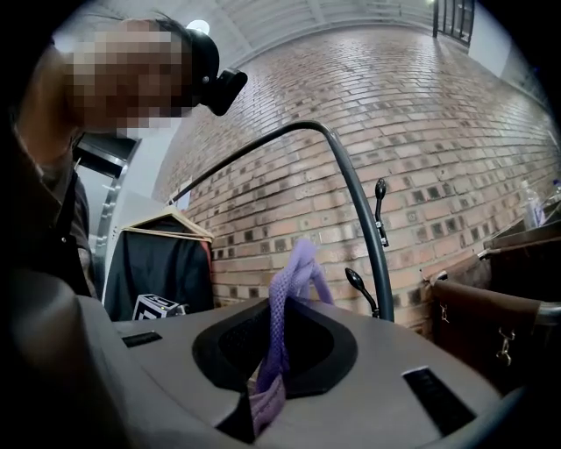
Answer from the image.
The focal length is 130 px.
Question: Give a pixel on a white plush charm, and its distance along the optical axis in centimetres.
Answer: I don't see a white plush charm.

